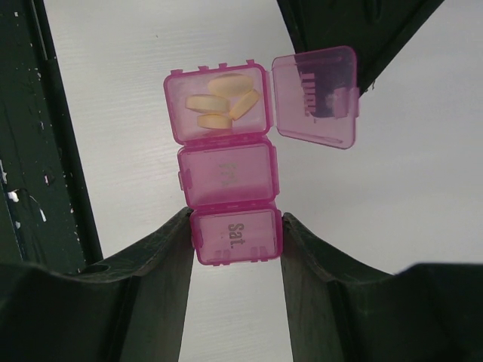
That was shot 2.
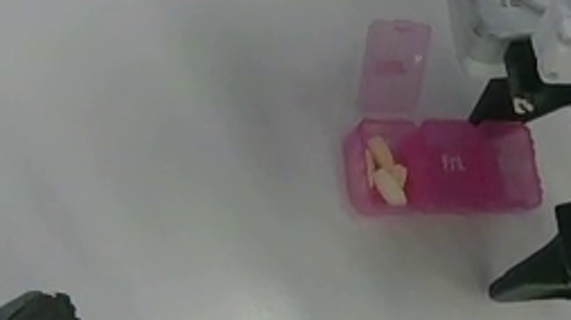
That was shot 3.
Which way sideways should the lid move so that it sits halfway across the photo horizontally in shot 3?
Left.
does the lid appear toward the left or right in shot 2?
Right.
